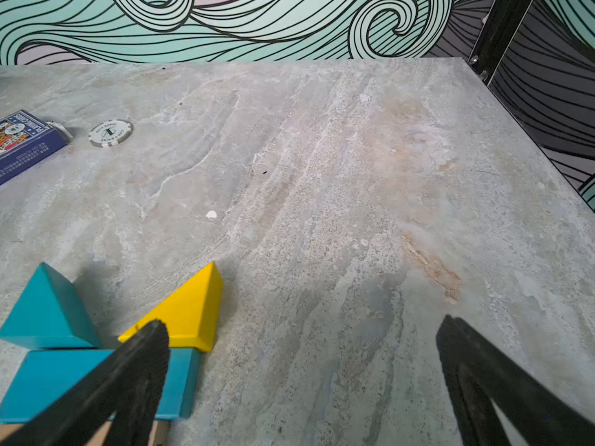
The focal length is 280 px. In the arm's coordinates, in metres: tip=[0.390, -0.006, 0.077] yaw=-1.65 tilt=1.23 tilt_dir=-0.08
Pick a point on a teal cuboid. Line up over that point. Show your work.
Teal cuboid: pixel (44, 380)
Going straight down, the gripper lands at: (298, 397)
Offset right in the image ~ -0.125 m
Offset up in the image ~ 0.002 m
Image right, in the arm's axes = (cos(yaw), sin(yaw)) = (cos(-1.65), sin(-1.65)) = (-0.079, -0.997)
Image up, in the arm's axes = (-sin(yaw), cos(yaw)) = (0.997, -0.079)
Move = offset right * image right + offset up * image up = -0.125 * (-0.079, -0.997) + 0.002 * (0.997, -0.079) = (0.012, 0.124) m
Goal = tip + move = (0.390, -0.006) + (0.012, 0.124) = (0.402, 0.118) m
Distance to move = sqrt(0.012**2 + 0.124**2) = 0.125 m
Already lined up (within 0.02 m)? 0.125 >= 0.02, so no
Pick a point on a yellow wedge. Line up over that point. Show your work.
Yellow wedge: pixel (188, 317)
Going straight down, the gripper lands at: (298, 397)
Offset right in the image ~ -0.059 m
Offset up in the image ~ 0.028 m
Image right, in the arm's axes = (cos(yaw), sin(yaw)) = (cos(-1.65), sin(-1.65)) = (-0.079, -0.997)
Image up, in the arm's axes = (-sin(yaw), cos(yaw)) = (0.997, -0.079)
Move = offset right * image right + offset up * image up = -0.059 * (-0.079, -0.997) + 0.028 * (0.997, -0.079) = (0.033, 0.057) m
Goal = tip + move = (0.390, -0.006) + (0.033, 0.057) = (0.423, 0.051) m
Distance to move = sqrt(0.033**2 + 0.057**2) = 0.066 m
Already lined up (within 0.02 m)? 0.066 >= 0.02, so no
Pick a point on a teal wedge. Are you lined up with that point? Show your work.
Teal wedge: pixel (46, 313)
Going straight down, the gripper lands at: (298, 397)
Offset right in the image ~ -0.134 m
Offset up in the image ~ 0.029 m
Image right, in the arm's axes = (cos(yaw), sin(yaw)) = (cos(-1.65), sin(-1.65)) = (-0.079, -0.997)
Image up, in the arm's axes = (-sin(yaw), cos(yaw)) = (0.997, -0.079)
Move = offset right * image right + offset up * image up = -0.134 * (-0.079, -0.997) + 0.029 * (0.997, -0.079) = (0.039, 0.131) m
Goal = tip + move = (0.390, -0.006) + (0.039, 0.131) = (0.429, 0.125) m
Distance to move = sqrt(0.039**2 + 0.131**2) = 0.137 m
Lined up (within 0.02 m)? 0.137 >= 0.02, so no
